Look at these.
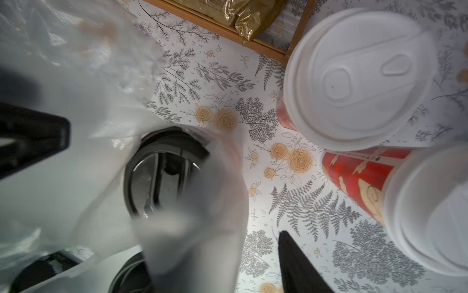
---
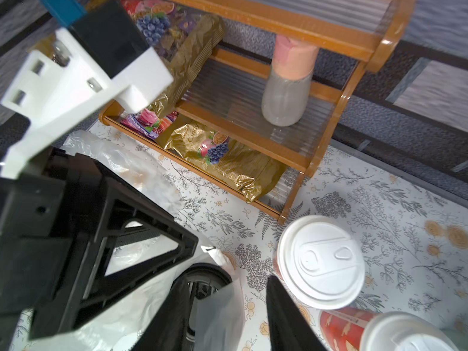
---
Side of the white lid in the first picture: right.
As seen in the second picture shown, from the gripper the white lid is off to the right.
